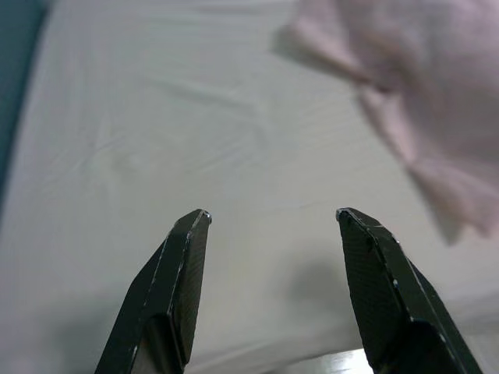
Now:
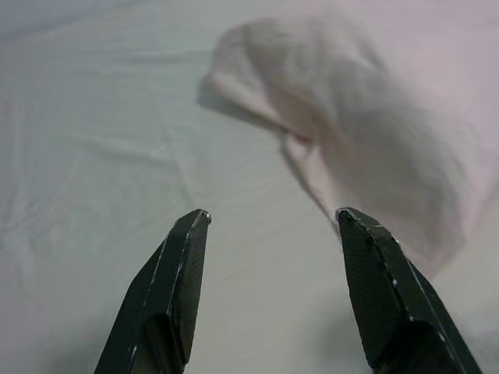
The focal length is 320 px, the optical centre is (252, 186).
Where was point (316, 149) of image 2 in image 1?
[395, 98]
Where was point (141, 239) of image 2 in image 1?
[217, 170]
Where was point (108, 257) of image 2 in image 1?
[186, 184]
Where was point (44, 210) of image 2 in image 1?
[124, 139]
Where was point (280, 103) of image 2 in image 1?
[361, 52]
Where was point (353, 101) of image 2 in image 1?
[448, 45]
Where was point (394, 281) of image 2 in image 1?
on the gripper
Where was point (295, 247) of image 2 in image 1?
[367, 188]
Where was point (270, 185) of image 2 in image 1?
[344, 131]
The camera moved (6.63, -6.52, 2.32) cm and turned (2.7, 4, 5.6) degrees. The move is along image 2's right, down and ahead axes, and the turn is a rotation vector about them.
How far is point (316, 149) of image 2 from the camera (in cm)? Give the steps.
In image 1: (395, 98)
Lens distortion: small
With the camera's turn undone = (395, 98) rotated by (-2.7, -4, -5.6) degrees = (359, 104)
Parallax in y = 104 - 149 = -45 px
Pixels from centre = 104 - 186 = -82 px
Depth = (focal length × move down - pixels from centre × move ahead) / parallax = (320 × (-6.52) - (-82) × 2.32) / (-45) = (-2086.4 - (-190.24)) / (-45) = -1896.16 / (-45) = 42.1 cm
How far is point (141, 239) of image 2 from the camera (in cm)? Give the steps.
In image 1: (217, 170)
Lens distortion: small
With the camera's turn undone = (217, 170) rotated by (-2.7, -4, -5.6) degrees = (194, 190)
Parallax in x = 194 - 141 = 53 px
Pixels from centre = 194 - 252 = -58 px
Depth = (focal length × move right - pixels from centre × move ahead) / parallax = (320 × 6.63 - (-58) × 2.32) / 53 = (2121.6 - (-134.56)) / 53 = 2256.16 / 53 = 42.6 cm
